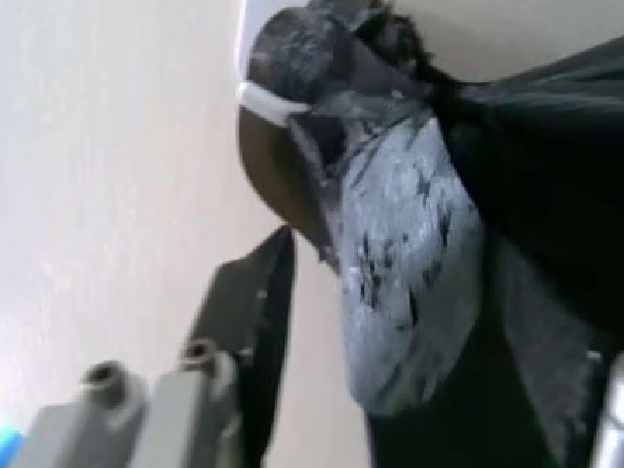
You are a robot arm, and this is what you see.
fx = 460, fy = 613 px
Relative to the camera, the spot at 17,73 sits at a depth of 30.1 centimeters.
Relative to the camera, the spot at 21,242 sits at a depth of 39.4 centimeters.
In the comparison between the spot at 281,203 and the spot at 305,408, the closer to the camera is the spot at 281,203.
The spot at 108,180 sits 29.7 centimeters from the camera.
